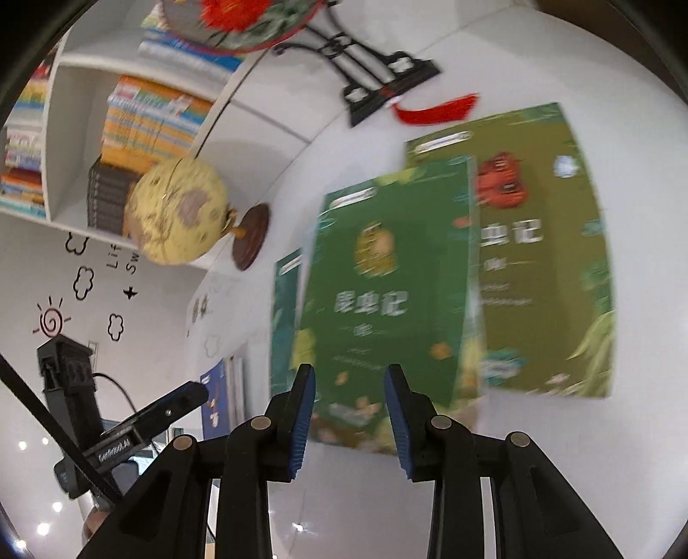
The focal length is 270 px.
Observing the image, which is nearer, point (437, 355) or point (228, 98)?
point (437, 355)

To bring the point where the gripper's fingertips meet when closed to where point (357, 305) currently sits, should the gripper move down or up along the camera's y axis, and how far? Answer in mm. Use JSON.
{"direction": "up", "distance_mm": 34}

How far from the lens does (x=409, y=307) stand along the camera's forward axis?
0.179m

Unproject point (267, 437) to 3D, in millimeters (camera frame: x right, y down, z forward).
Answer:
(-25, 42, 73)

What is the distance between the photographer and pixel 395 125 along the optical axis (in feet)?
0.838

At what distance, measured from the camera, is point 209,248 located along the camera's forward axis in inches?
15.73

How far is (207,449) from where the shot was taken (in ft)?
0.223

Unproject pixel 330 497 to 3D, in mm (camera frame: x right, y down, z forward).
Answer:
(-15, 188, 205)

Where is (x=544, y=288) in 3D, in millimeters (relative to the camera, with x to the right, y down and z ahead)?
(117, -8, 124)

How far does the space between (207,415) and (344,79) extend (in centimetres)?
58.3

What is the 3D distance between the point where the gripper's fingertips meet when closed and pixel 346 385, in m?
0.078

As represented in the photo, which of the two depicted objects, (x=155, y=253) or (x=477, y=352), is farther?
(x=155, y=253)

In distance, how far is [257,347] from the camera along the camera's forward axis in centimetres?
36.7

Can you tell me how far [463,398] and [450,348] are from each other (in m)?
0.032

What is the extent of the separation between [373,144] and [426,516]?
1.222 ft

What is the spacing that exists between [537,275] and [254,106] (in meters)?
0.445

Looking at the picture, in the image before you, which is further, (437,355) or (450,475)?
(437,355)

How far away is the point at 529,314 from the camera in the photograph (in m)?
0.129

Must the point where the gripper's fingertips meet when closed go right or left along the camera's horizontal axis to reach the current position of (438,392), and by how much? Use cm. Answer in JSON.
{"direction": "right", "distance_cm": 5.7}

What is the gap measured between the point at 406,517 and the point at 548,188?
25.7 centimetres

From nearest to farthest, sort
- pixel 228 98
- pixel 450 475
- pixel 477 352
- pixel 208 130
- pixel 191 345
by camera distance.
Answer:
pixel 450 475
pixel 477 352
pixel 228 98
pixel 208 130
pixel 191 345

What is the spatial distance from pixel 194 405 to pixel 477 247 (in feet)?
0.744

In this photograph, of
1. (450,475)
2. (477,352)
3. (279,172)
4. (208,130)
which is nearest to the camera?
(450,475)

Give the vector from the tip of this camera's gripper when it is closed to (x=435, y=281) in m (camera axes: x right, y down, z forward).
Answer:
(0.059, -0.051, 0.041)

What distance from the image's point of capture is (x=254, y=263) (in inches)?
17.46

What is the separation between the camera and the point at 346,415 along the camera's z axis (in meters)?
0.195

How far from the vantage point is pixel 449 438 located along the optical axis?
0.068 meters
